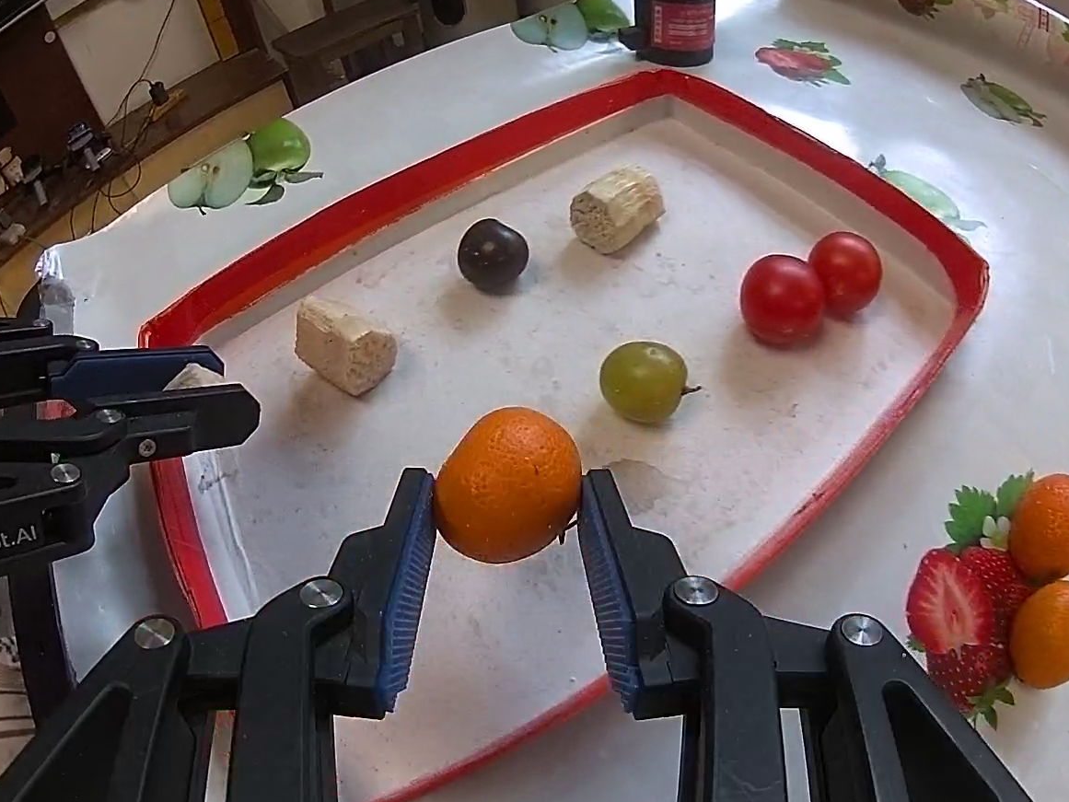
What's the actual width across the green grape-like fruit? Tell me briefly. About 2.7 centimeters across.
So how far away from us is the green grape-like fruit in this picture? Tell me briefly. Approximately 16.8 centimeters.
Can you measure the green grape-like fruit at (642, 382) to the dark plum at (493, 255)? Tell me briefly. About 7.8 centimeters.
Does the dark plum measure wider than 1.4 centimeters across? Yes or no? Yes.
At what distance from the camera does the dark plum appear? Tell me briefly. It's about 21.2 centimeters away.
